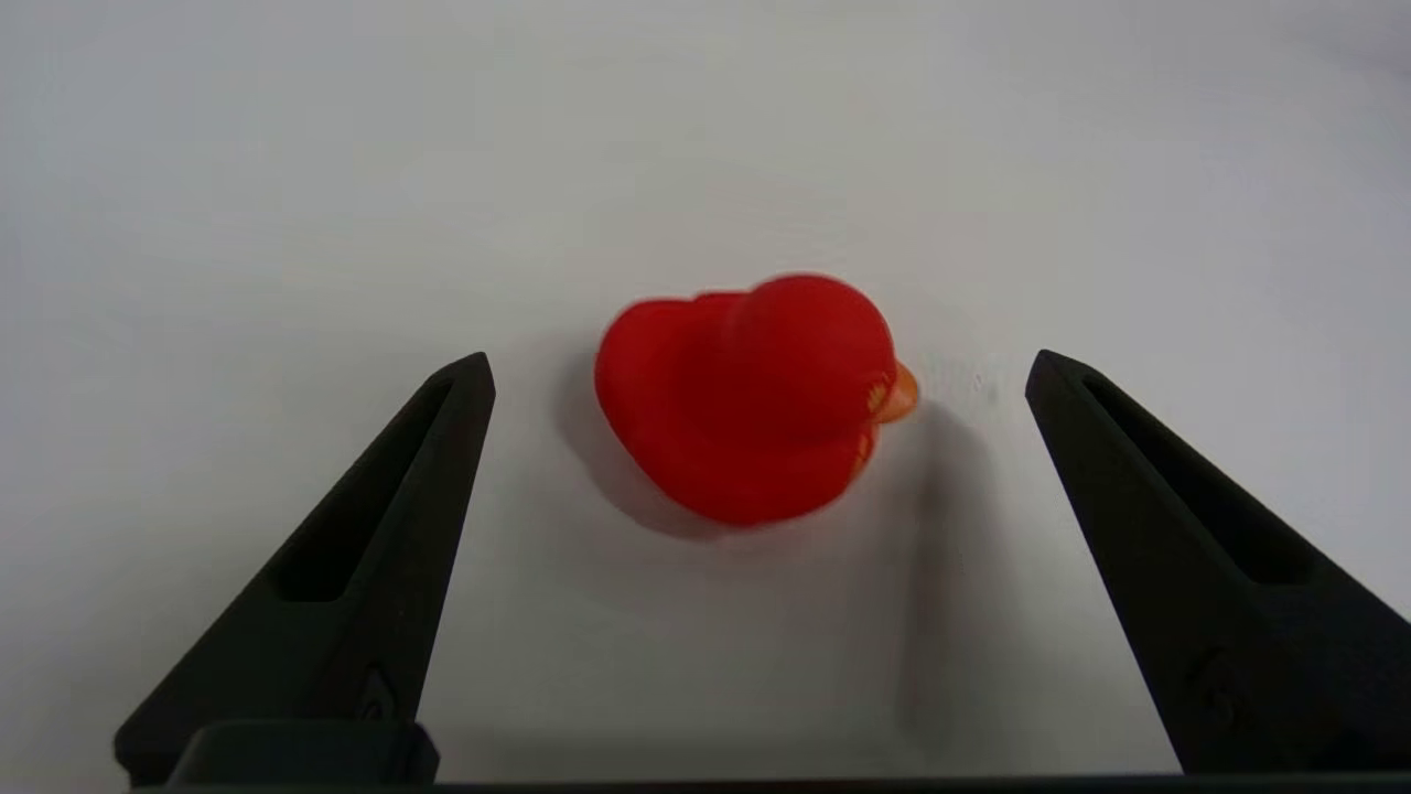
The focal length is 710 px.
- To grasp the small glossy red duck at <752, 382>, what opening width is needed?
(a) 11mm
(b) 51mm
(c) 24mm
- b
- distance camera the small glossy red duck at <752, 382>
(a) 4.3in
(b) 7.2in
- a
